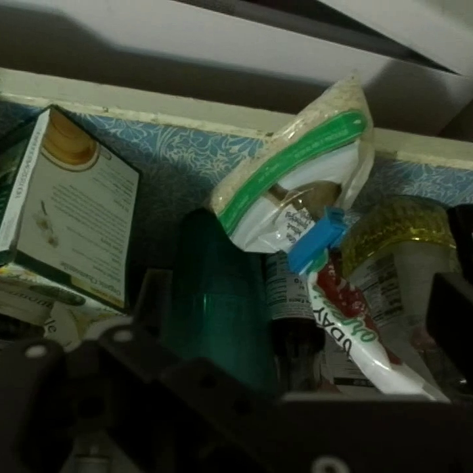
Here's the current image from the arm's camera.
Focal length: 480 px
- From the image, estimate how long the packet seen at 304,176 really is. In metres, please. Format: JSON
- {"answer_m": 0.11}
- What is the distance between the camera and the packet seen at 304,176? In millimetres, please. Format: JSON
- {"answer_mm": 282}
